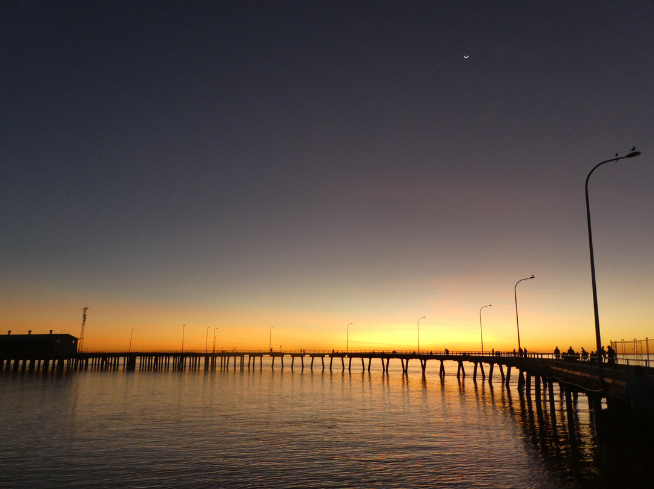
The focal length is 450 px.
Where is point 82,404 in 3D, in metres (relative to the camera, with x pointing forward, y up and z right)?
(49.62, -17.61, -26.86)

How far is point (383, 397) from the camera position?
60.5 m

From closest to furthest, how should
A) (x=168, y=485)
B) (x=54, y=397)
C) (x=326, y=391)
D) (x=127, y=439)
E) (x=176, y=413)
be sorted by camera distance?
1. (x=168, y=485)
2. (x=127, y=439)
3. (x=176, y=413)
4. (x=54, y=397)
5. (x=326, y=391)

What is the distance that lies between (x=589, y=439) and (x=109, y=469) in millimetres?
29140

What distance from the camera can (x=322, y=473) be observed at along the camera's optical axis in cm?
2217

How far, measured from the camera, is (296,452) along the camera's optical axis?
88.4 ft

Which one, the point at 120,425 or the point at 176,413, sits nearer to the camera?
the point at 120,425

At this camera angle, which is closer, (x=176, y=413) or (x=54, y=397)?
(x=176, y=413)

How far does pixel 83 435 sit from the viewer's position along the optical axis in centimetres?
3181

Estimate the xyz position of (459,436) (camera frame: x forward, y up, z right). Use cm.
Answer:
(3191, -1359, 935)

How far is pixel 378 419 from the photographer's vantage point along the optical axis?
40000 millimetres

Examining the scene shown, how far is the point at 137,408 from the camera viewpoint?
47.1 meters

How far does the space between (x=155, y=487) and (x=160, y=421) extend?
20.0m

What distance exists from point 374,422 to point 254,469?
1785 cm

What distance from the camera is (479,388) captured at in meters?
76.6

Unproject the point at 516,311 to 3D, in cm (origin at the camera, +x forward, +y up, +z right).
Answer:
(5797, -859, 2438)

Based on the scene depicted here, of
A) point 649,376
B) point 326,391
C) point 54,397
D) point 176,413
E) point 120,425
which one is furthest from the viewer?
point 326,391

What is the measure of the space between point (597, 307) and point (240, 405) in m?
38.8

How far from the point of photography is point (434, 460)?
24828 mm

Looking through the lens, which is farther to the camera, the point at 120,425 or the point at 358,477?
the point at 120,425

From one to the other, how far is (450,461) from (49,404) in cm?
4495

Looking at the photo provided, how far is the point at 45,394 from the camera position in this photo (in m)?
59.5

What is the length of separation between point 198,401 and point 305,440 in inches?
1096
